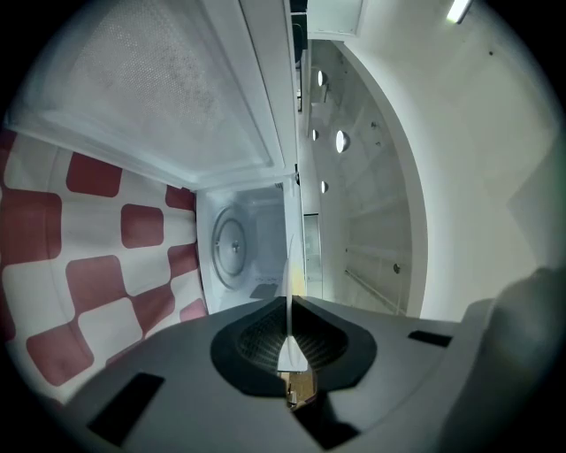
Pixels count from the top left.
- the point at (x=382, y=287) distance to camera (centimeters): 318.7
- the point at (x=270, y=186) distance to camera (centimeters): 27.2
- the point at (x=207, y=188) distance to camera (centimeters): 26.1
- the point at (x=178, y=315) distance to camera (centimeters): 20.4
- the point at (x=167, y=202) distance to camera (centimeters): 21.3
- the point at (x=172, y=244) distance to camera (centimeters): 22.3
